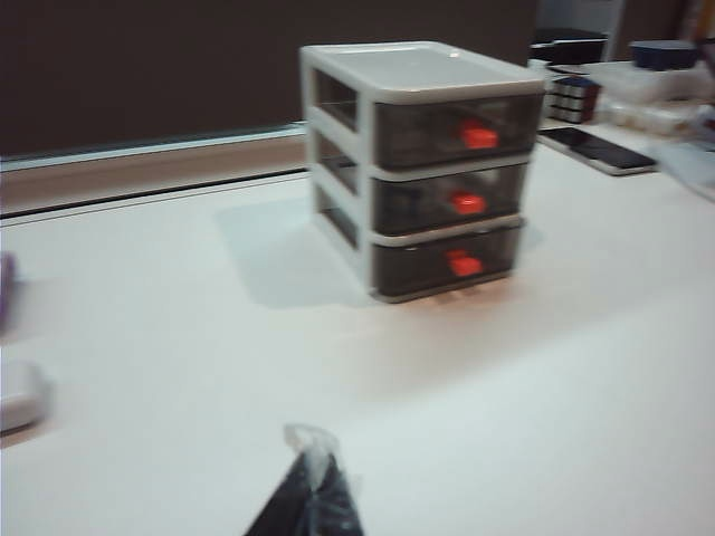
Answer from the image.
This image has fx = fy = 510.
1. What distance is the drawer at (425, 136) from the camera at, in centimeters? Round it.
33 centimeters
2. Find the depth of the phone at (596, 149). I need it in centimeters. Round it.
69 centimeters
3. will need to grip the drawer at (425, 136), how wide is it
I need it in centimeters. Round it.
4 centimeters
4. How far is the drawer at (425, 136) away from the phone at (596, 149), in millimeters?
464 millimeters
